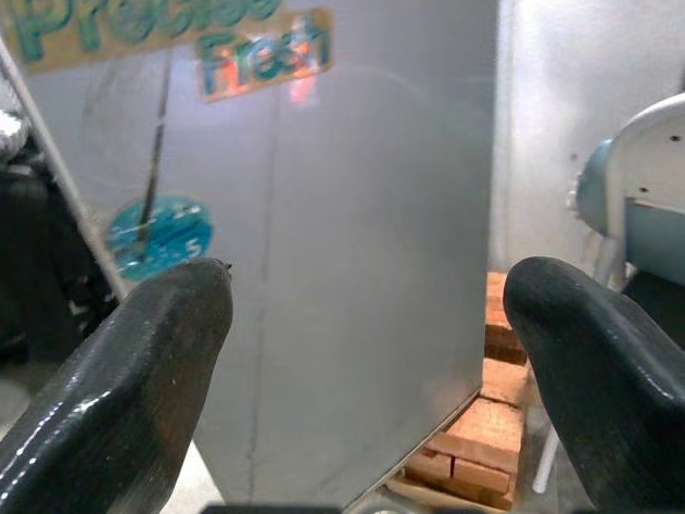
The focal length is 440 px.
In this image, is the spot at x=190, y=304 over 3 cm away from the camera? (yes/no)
Yes.
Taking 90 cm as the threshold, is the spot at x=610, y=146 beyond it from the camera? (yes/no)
No.
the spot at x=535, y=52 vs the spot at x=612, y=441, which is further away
The spot at x=535, y=52.
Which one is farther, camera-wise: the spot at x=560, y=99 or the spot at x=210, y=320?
The spot at x=560, y=99.
